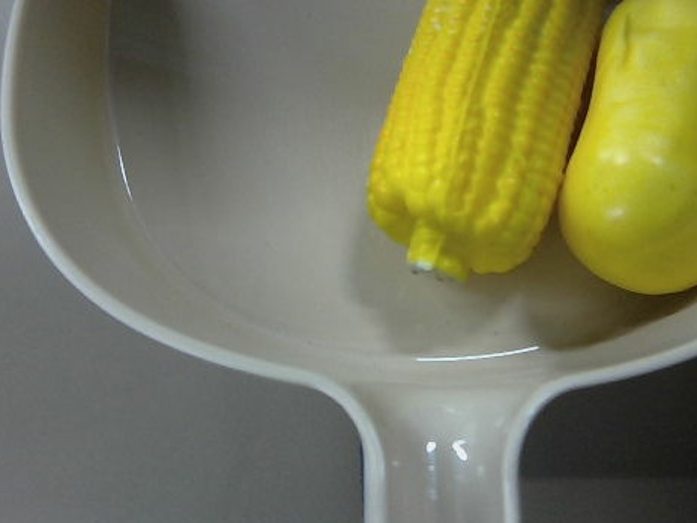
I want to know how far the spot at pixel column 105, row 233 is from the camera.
about 0.196 meters
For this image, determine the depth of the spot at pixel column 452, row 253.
about 0.186 meters
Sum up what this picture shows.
A cream-coloured pan with a handle sits on a grey surface, holding a yellow corn cob and another smooth, rounded yellow item.
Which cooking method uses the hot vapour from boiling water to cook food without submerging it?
Steaming
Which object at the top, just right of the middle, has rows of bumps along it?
It is a yellow ear of corn, which looks like a toy.
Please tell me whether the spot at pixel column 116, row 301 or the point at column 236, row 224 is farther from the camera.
the point at column 236, row 224
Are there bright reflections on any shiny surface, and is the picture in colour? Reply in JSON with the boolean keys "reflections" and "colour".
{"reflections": true, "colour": true}
